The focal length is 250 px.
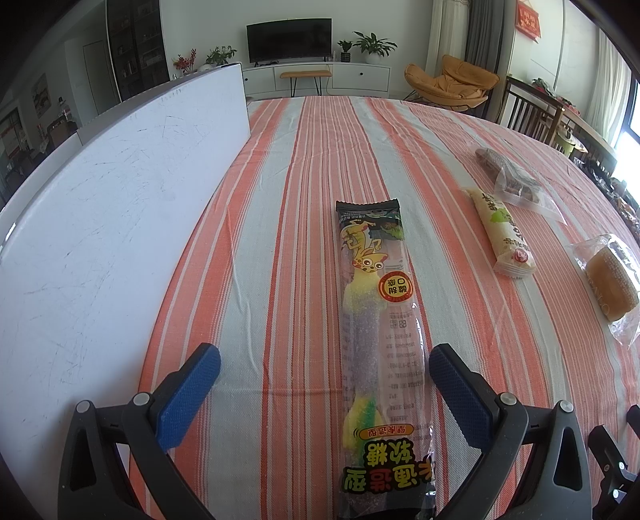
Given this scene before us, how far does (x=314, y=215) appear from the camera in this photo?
0.558ft

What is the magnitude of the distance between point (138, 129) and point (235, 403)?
14.6 cm

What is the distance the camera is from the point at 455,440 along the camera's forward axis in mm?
84

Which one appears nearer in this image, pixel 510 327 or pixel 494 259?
pixel 510 327

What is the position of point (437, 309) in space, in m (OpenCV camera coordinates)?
(0.063, 0.019, 0.126)

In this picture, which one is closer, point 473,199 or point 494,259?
point 494,259

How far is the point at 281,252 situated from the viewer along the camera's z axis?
0.150 m

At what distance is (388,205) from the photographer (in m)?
0.159

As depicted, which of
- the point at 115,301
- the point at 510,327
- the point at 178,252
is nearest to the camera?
the point at 115,301

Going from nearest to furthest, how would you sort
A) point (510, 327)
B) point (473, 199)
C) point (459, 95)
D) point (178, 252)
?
point (510, 327)
point (178, 252)
point (473, 199)
point (459, 95)

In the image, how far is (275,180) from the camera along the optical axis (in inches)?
7.80

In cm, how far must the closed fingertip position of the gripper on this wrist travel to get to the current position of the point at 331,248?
5.6

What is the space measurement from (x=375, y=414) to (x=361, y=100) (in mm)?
476

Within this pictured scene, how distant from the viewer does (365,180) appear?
19.8 cm

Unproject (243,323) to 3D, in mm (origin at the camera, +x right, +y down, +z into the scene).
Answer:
(-42, 25, 122)

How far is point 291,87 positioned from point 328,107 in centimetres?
232.9

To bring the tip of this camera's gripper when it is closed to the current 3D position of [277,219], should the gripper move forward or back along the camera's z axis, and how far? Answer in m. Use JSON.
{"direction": "forward", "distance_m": 0.037}

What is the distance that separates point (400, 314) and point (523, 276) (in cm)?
11.3

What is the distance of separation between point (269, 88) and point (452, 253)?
2.705m

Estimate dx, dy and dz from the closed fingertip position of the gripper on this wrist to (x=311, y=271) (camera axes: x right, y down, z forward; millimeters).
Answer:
(-7, -37, 11)

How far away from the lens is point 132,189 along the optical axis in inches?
3.57

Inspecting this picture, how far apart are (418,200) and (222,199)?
16.1cm

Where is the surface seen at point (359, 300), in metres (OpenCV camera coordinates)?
(0.018, 0.012, 0.120)

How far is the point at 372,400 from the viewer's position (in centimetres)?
9.1

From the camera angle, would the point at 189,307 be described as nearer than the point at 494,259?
Yes

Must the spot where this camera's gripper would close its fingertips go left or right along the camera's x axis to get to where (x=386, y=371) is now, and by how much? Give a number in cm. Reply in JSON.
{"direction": "right", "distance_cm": 2.7}

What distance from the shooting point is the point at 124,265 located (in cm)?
9.2
